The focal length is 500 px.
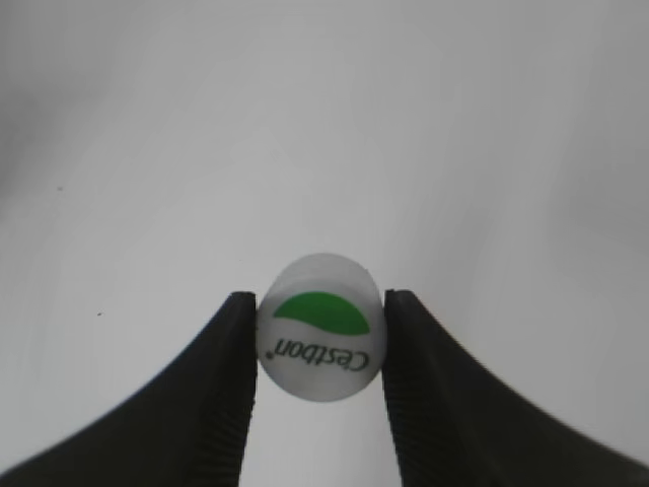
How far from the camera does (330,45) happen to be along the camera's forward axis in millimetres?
322

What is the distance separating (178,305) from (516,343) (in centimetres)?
22.2

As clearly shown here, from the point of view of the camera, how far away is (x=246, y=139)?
32.1 centimetres

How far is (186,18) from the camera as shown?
0.317 meters

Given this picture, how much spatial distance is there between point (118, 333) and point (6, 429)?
9.3 centimetres

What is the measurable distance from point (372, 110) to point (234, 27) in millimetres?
102

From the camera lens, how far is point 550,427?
0.221 ft

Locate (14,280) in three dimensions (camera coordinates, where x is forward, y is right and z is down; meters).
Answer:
(0.316, -0.197, 0.035)

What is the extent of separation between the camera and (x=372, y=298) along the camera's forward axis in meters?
0.110

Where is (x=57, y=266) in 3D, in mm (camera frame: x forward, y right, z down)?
(317, -171, 27)

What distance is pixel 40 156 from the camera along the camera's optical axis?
315 mm

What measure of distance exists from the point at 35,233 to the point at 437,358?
30.7cm

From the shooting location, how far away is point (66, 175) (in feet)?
1.038

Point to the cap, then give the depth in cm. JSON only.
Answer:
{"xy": [319, 327], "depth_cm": 10.8}

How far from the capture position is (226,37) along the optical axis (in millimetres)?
319
